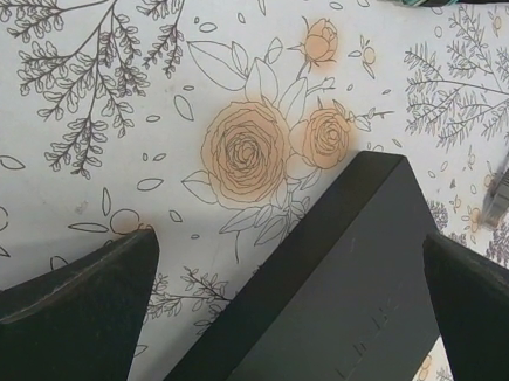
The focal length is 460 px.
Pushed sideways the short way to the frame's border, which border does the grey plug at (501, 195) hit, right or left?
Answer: right
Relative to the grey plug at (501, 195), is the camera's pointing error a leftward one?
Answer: yes
